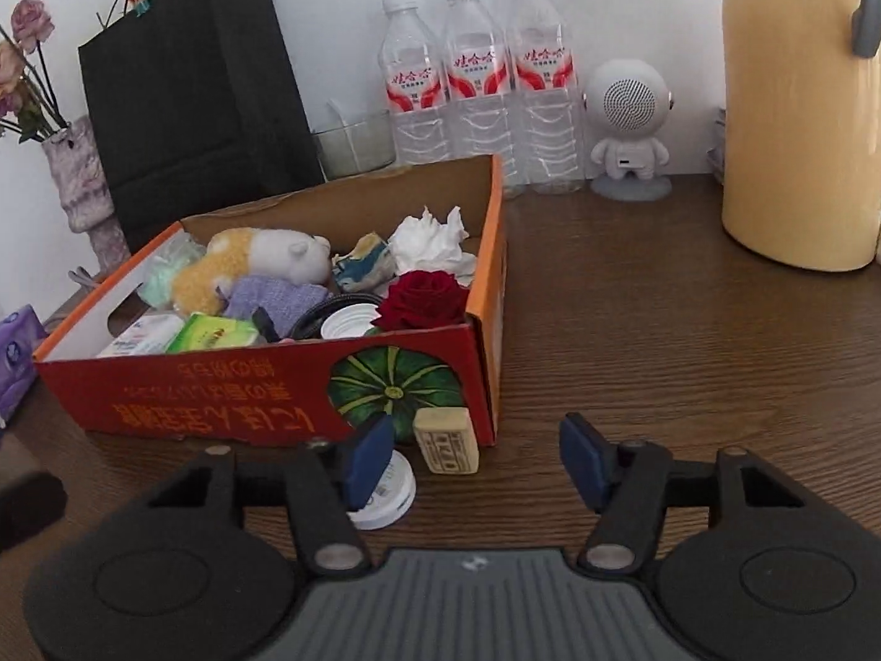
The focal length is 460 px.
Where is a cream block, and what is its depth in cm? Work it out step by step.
Pixel: (446, 443)
Edges: (416, 441), (476, 441)
Span in pixels = 476 - 416 = 60 px
Actual span ≈ 2.5 cm
Distance = focal length * actual span / span in pixels = 460 * 2.5 / 60 = 19.2 cm
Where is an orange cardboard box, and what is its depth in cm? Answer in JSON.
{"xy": [277, 405], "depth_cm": 19.7}
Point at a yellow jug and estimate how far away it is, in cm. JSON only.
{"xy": [804, 82], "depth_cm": 20.8}
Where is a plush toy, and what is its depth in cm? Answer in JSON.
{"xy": [259, 256], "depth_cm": 33.7}
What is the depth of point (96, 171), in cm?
42.7
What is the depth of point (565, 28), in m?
0.363
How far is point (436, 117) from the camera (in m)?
0.412
